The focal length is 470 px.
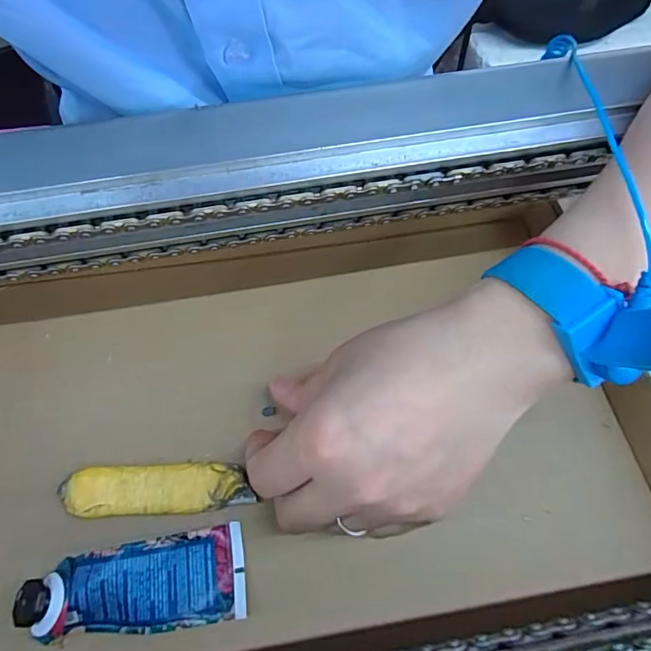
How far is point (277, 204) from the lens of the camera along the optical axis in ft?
0.639

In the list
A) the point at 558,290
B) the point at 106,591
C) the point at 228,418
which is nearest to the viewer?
the point at 558,290

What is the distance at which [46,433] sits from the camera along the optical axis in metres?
0.249

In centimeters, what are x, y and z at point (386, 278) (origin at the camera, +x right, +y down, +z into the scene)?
(3.7, -3.3, 30.0)

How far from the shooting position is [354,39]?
0.615ft

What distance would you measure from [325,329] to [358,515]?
0.106 metres

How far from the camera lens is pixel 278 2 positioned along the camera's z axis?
0.548 ft

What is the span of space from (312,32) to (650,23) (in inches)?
28.49

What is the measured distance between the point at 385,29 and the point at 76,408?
0.249 metres

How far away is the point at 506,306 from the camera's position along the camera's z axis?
0.180 m

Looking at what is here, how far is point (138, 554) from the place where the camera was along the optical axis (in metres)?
0.226

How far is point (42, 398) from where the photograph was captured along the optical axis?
0.254 m

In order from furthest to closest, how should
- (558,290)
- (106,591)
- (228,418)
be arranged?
(228,418) → (106,591) → (558,290)

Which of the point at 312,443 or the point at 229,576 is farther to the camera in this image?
the point at 229,576

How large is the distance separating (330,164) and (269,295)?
0.112 metres

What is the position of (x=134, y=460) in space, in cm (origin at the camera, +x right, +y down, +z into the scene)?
(-10.2, 6.9, 25.1)

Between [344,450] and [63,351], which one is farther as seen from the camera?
[63,351]

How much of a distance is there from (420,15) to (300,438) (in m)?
0.182

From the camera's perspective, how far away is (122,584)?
0.731 feet

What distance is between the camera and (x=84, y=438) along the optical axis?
252 millimetres

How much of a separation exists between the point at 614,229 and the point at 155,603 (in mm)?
246

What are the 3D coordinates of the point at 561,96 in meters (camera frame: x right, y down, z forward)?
(0.105, -0.105, 0.209)

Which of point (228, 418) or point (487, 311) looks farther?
point (228, 418)
